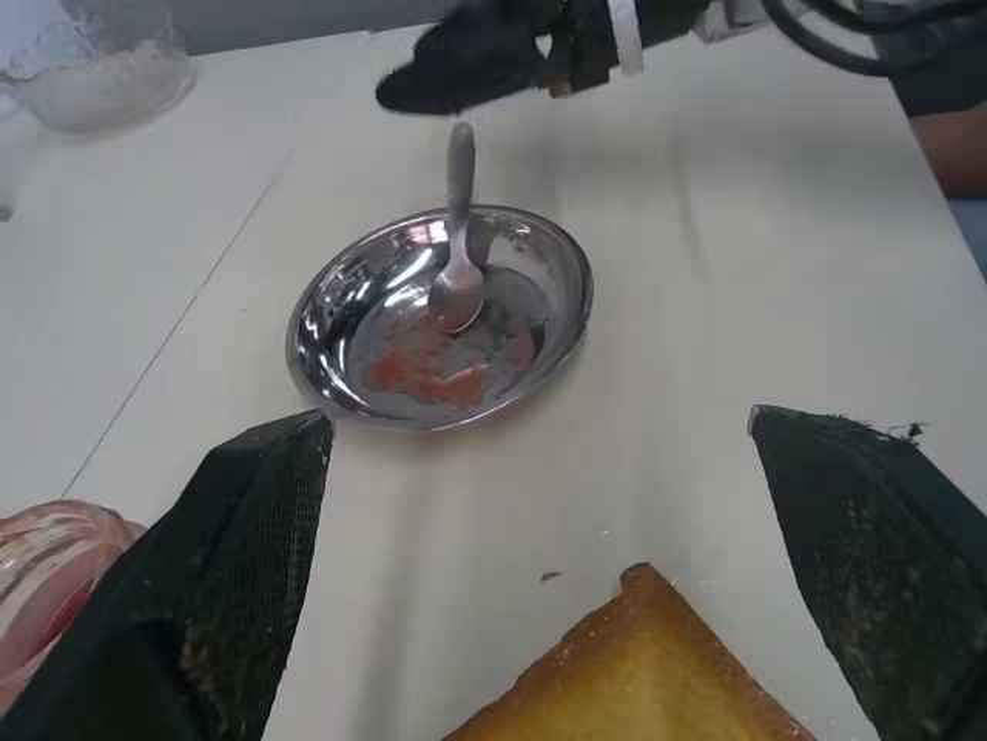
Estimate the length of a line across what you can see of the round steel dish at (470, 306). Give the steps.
Real size ≈ 13.9 cm
Edges: (294, 377), (586, 260)
Size in the image = sqrt((586 - 294)^2 + (377 - 260)^2) = 315 px
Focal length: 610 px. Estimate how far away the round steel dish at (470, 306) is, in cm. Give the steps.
Distance from the camera = focal length * real size / size in the image = 610 * 13.9 / 315 = 26.9 cm
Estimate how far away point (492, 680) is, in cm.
18.9
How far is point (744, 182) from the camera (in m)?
0.324
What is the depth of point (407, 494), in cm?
23.8
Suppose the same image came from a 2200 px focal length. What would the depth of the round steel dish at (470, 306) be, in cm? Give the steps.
Distance from the camera = focal length * real size / size in the image = 2200 * 13.9 / 315 = 97.1 cm
